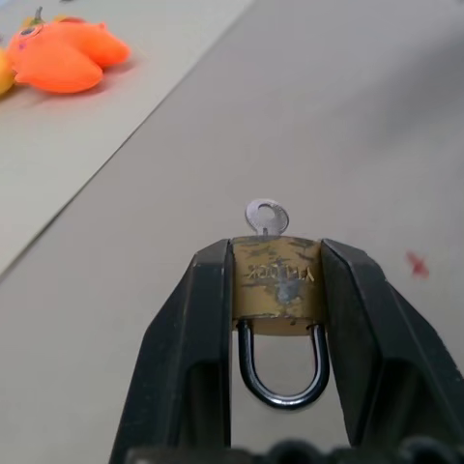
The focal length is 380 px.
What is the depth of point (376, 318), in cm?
6.5
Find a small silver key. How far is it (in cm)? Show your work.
Pixel: (266, 226)
Edge pixels: (246, 217), (288, 217)
Apparent size = 288 - 246 = 42 px
Real size: about 1.3 cm
Distance from the camera = focal length * real size / apparent size = 380 * 1.3 / 42 = 11.8 cm
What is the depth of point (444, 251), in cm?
19.1
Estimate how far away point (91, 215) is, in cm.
24.4
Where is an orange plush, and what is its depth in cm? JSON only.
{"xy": [60, 57], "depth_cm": 34.3}
